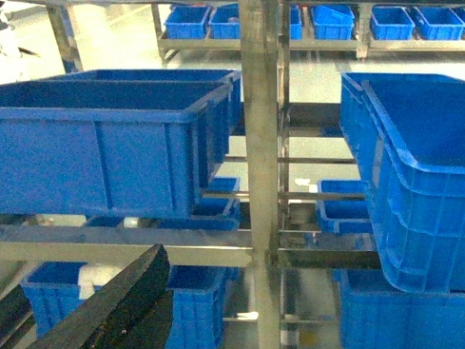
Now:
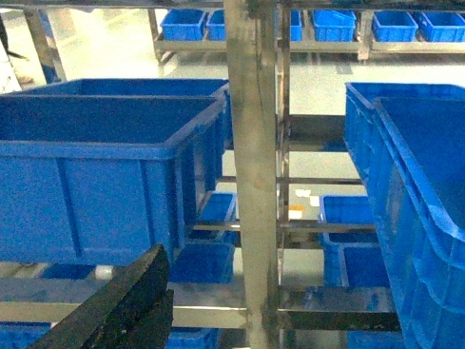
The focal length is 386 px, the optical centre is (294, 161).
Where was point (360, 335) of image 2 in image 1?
[352, 290]
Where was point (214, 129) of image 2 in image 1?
[222, 108]
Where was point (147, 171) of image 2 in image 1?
[170, 133]
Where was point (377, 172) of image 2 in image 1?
[364, 144]
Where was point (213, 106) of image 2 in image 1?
[222, 87]
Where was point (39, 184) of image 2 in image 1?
[79, 144]
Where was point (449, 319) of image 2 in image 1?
[414, 239]
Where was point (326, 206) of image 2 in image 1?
[323, 188]
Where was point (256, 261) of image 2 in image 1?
[261, 203]
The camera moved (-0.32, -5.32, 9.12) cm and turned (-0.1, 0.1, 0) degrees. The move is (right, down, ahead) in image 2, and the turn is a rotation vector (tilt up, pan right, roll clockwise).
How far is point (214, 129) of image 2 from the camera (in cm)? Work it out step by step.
Same point in image 1: (222, 108)
Lens distortion: small
Corrected for the turn = (222, 108) rotated by (0.1, -0.1, 0) degrees = (221, 107)
Disparity in y = 107 − 129 = -22 px
Pixels from centre = 107 − 161 = -54 px
Depth = (focal length × move down − pixels from centre × move ahead) / disparity = (386 × (-5.32) − (-54) × 9.12) / (-22) = (-2053.52 − (-492.48)) / (-22) = -1561.04 / (-22) = 71.0 cm
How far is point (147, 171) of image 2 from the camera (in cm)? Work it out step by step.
Same point in image 1: (170, 133)
Lens distortion: small
Corrected for the turn = (170, 133) rotated by (0.1, -0.1, 0) degrees = (169, 132)
Disparity in y = 132 − 171 = -39 px
Pixels from centre = 132 − 161 = -29 px
Depth = (focal length × move down − pixels from centre × move ahead) / disparity = (386 × (-5.32) − (-29) × 9.12) / (-39) = (-2053.52 − (-264.48)) / (-39) = -1789.04 / (-39) = 45.9 cm
